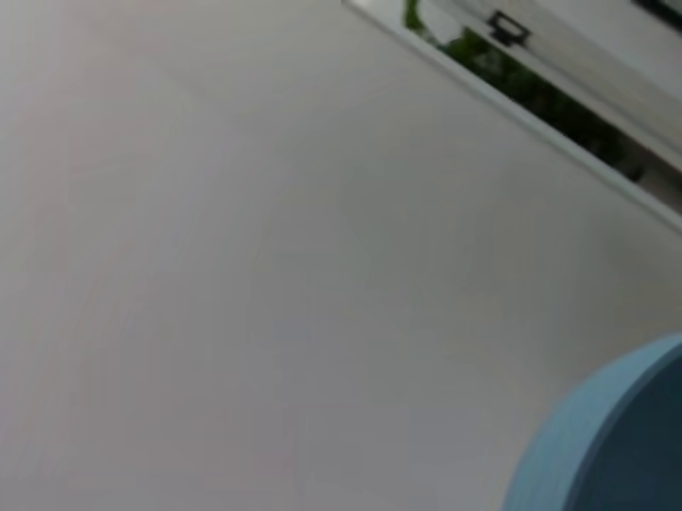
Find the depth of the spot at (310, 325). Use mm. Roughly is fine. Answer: 628
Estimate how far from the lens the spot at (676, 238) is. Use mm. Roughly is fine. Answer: 1100
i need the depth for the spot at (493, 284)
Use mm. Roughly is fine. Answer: 797
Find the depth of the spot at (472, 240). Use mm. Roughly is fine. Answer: 836
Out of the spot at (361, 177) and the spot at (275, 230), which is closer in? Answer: spot at (275, 230)
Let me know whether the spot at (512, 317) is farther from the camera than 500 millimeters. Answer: Yes.
